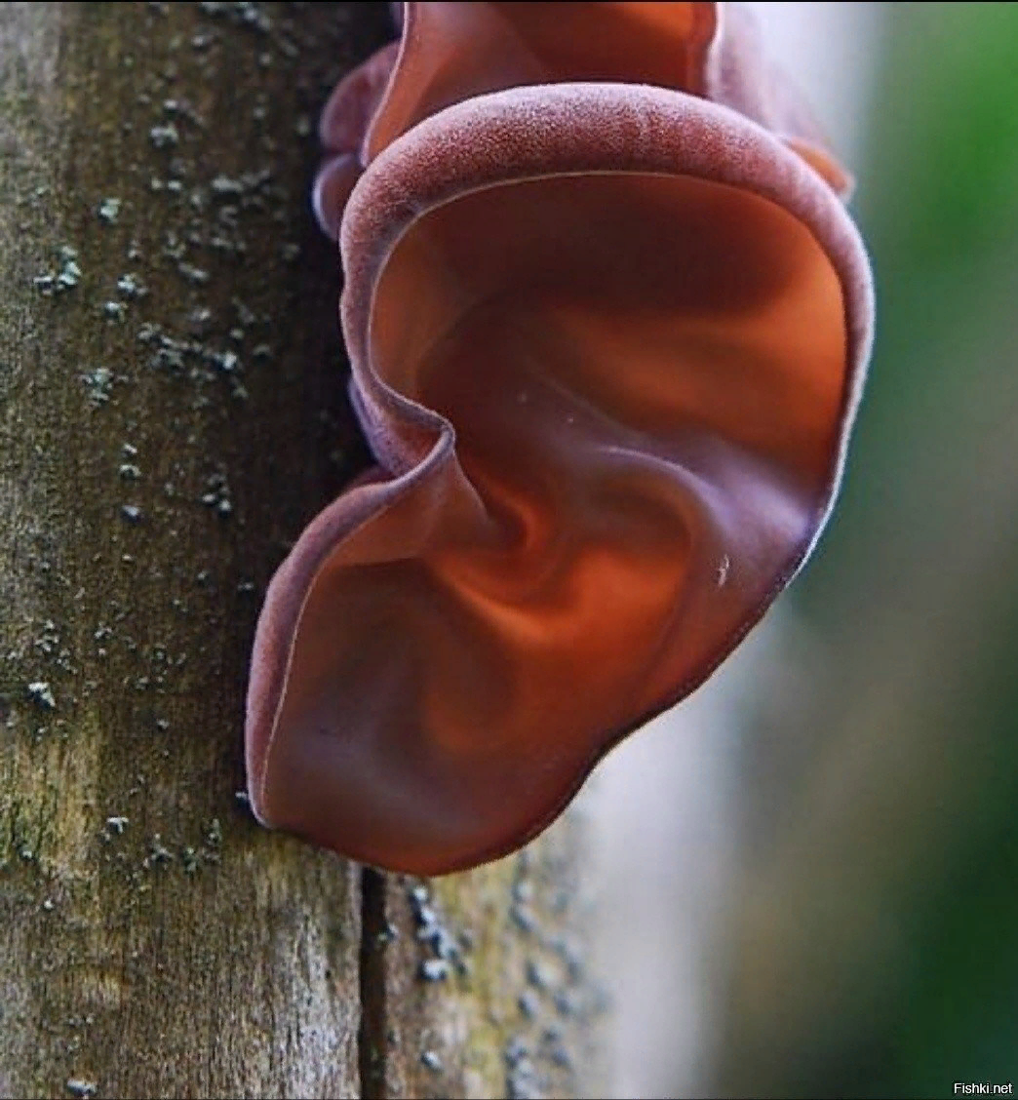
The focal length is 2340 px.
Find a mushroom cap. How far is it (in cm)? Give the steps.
Location: (550, 453)
Edges: (371, 862), (715, 51)
Span in the image = √((715 - 371)² + (862 - 51)²) = 881 px
Real span ≈ 6.2 cm
Distance = focal length × real span / span in the image = 2340 × 6.2 / 881 = 16.5 cm
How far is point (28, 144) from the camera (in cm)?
17.8
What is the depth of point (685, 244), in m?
0.168
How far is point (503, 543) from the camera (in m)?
0.167
